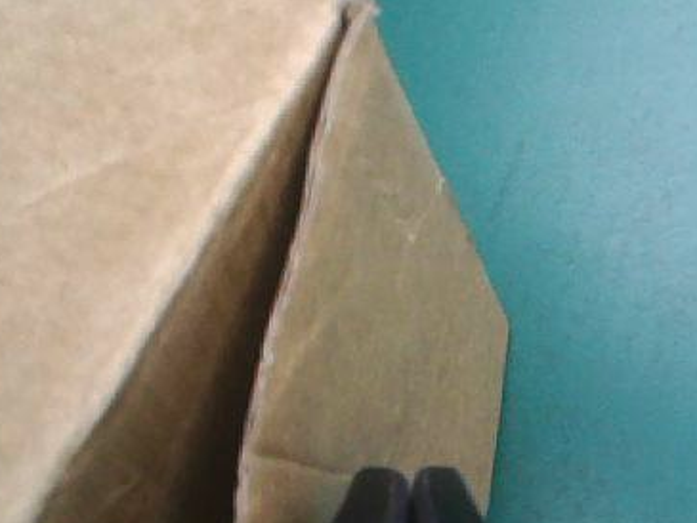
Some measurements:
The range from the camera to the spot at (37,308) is 10 centimetres.
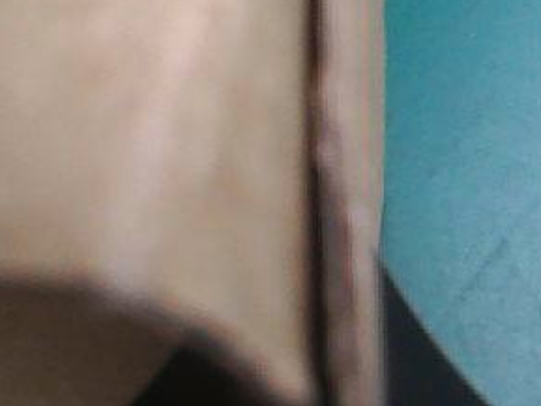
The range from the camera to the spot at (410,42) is 26 centimetres.
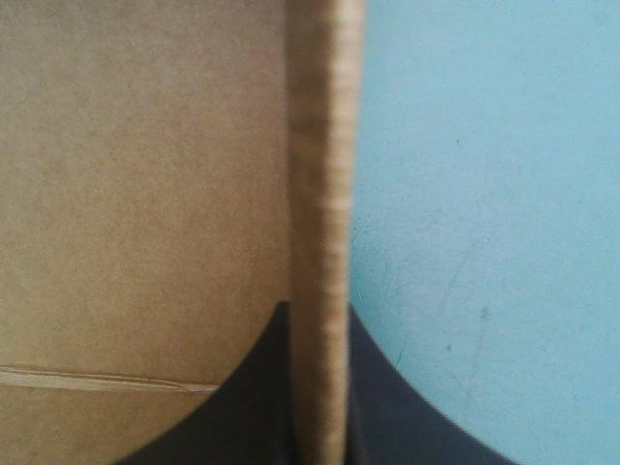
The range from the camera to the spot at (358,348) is 10 centimetres.
